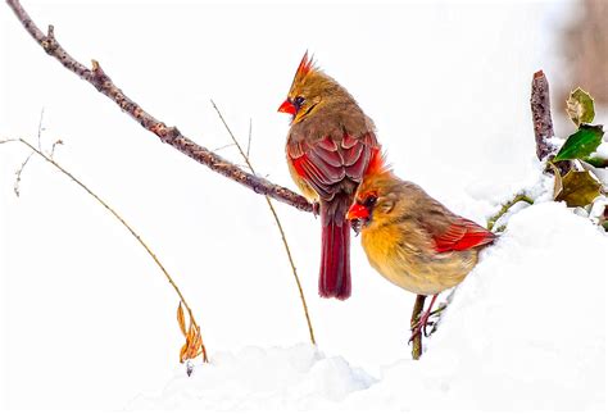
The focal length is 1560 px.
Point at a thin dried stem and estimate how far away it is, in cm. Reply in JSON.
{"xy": [276, 221], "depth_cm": 108.1}
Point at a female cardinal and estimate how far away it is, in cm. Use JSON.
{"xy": [327, 163], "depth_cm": 126.5}
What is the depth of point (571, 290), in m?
0.796
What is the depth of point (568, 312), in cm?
78.6
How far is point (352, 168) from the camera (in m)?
1.236
